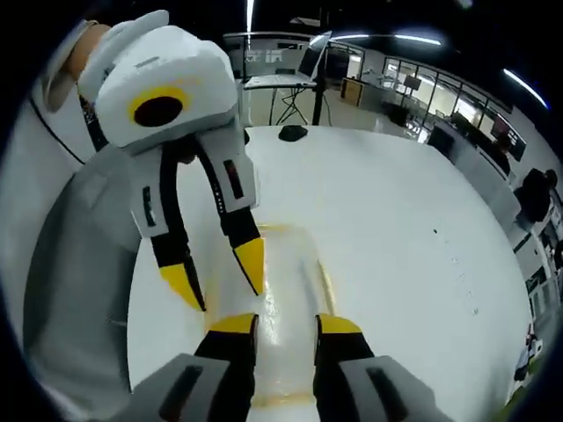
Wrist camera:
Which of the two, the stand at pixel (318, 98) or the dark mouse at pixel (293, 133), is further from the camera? the stand
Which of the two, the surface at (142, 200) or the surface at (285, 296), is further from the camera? the surface at (285, 296)
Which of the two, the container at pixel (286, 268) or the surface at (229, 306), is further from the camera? the container at pixel (286, 268)
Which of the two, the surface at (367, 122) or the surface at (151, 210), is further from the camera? the surface at (367, 122)
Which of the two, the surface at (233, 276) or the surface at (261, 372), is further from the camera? the surface at (233, 276)
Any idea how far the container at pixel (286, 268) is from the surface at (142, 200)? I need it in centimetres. ~19.8 cm
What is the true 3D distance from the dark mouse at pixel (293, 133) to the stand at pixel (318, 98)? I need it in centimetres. ~45.5 cm
